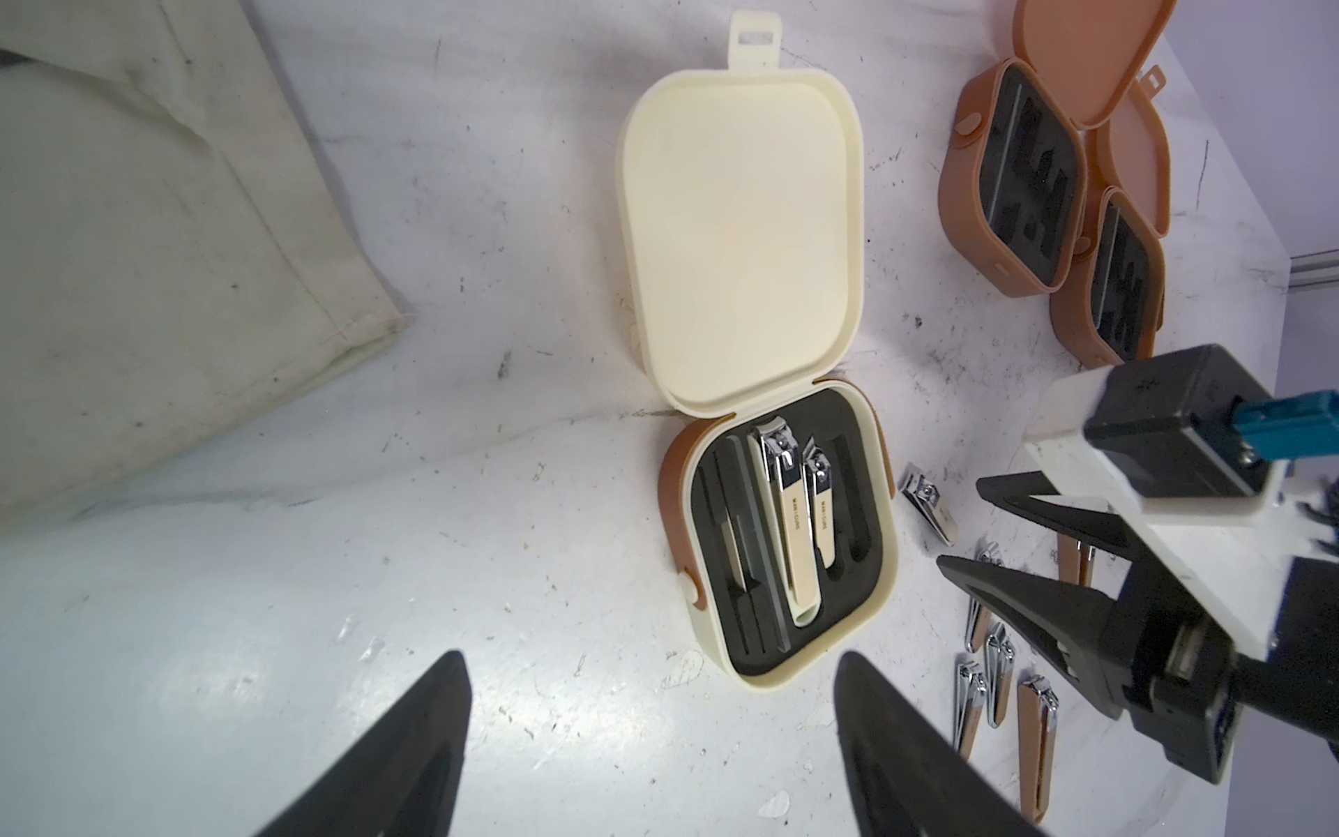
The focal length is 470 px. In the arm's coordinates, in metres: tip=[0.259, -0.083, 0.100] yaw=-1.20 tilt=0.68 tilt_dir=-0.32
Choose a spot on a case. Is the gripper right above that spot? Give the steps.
Case: pixel (741, 146)
Going straight down, the gripper lands at: (553, 570)
Offset right in the image: about 0.057 m
Offset up in the image: about 0.142 m
Image right, in the arm's axes = (cos(yaw), sin(yaw)) = (cos(-1.20), sin(-1.20)) = (0.362, -0.932)
Image up, in the arm's axes = (-sin(yaw), cos(yaw)) = (0.932, 0.362)
Move = offset right * image right + offset up * image up = 0.057 * (0.362, -0.932) + 0.142 * (0.932, 0.362) = (0.153, -0.002) m
New position = tip + move = (0.259, -0.083) + (0.153, -0.002) = (0.412, -0.085) m
Length of the move = sqrt(0.153^2 + (-0.002)^2) = 0.153 m
Lined up (within 0.02 m)? 0.153 >= 0.02, so no
